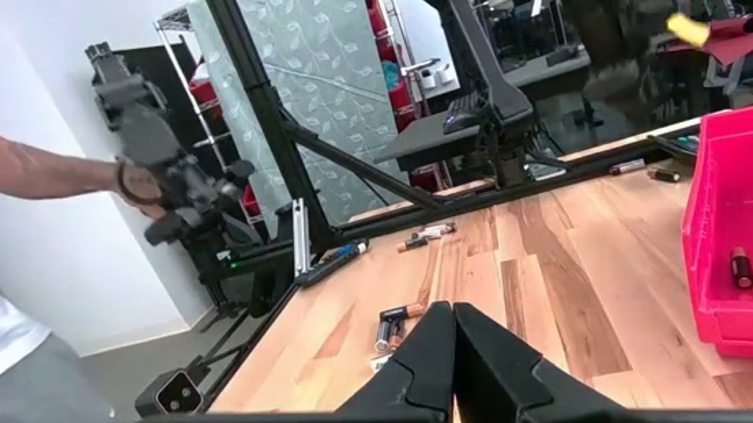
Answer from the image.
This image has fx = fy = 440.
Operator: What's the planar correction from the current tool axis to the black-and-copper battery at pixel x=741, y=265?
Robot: Right: 26.2 cm, down: 9.1 cm.
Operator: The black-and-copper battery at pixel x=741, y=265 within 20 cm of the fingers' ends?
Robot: No.
